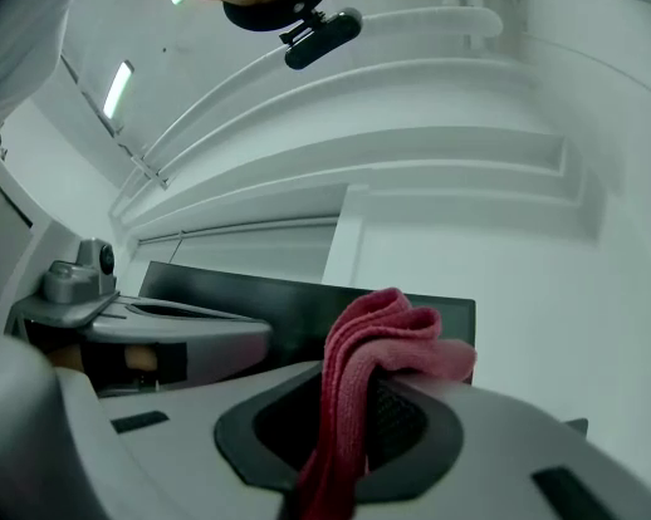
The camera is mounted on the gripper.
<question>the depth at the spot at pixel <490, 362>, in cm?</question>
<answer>35.7</answer>
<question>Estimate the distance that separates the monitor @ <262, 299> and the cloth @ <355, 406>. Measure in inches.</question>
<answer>6.8</answer>
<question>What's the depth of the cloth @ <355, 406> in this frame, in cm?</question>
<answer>7.8</answer>
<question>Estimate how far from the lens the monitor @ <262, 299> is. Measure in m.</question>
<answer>0.223</answer>
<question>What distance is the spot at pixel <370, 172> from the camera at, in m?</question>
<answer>0.764</answer>
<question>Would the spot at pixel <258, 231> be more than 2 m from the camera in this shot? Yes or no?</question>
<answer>no</answer>
